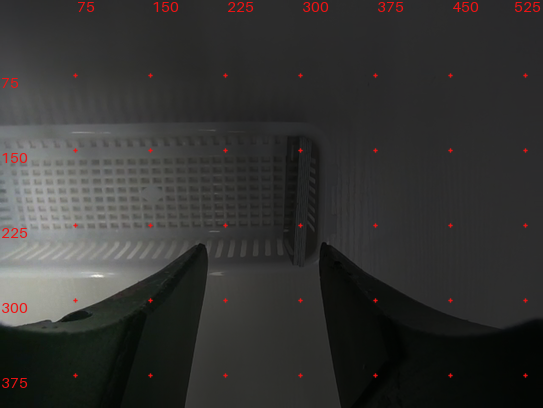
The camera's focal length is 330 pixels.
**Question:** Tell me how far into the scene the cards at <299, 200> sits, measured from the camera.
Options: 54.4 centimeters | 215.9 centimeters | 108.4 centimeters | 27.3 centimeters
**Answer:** 27.3 centimeters

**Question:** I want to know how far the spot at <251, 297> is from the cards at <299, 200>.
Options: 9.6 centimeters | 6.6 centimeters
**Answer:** 9.6 centimeters

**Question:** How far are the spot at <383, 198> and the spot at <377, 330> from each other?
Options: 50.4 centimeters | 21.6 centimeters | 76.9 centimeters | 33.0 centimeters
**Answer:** 21.6 centimeters

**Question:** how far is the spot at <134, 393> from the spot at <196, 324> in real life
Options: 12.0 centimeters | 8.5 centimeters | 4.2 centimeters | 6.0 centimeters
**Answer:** 6.0 centimeters

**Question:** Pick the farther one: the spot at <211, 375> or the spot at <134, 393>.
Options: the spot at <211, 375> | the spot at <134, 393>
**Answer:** the spot at <211, 375>

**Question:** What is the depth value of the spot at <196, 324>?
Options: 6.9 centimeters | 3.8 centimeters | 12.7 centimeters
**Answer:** 12.7 centimeters

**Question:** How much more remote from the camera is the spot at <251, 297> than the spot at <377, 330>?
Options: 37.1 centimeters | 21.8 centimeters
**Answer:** 21.8 centimeters

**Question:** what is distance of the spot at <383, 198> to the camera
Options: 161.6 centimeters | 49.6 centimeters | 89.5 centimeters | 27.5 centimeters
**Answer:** 27.5 centimeters

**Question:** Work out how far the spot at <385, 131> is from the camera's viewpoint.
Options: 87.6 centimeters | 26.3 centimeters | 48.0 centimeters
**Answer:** 26.3 centimeters

